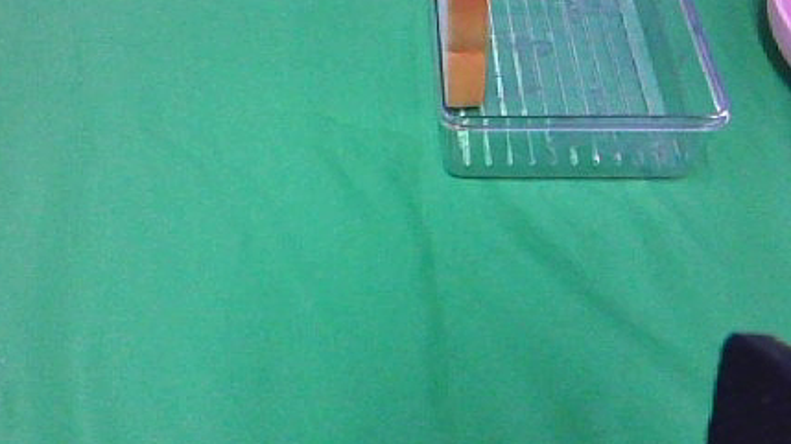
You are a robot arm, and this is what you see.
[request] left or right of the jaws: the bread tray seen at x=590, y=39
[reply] right
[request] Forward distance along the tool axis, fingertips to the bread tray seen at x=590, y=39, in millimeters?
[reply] 413 mm
